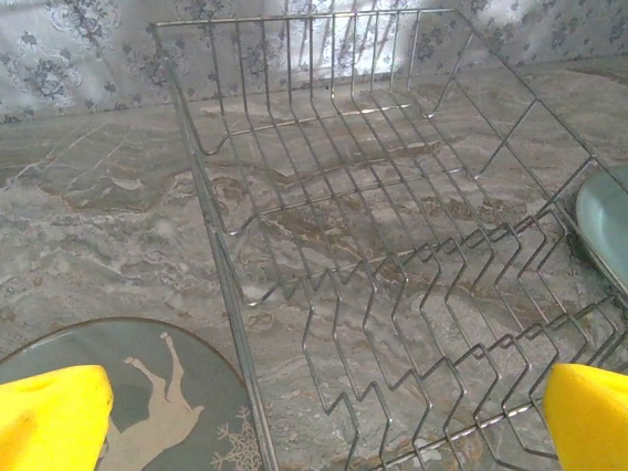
Question: What's the z-distance of the surface at column 38, row 269 from the camera?
Answer: approx. 14.7 inches

Question: how far away is the surface at column 342, row 67 from the surface at column 273, row 409
Answer: approx. 16.8 inches

Question: Need to know the nearer one: the surface at column 273, row 409 or the surface at column 607, row 127.
Answer: the surface at column 273, row 409

Question: The surface at column 259, row 146 is how far from the camera?
Answer: approx. 18.9 inches

Question: Tell me how far it is between the surface at column 607, row 127 and the surface at column 259, row 146.
Answer: approx. 18.2 inches

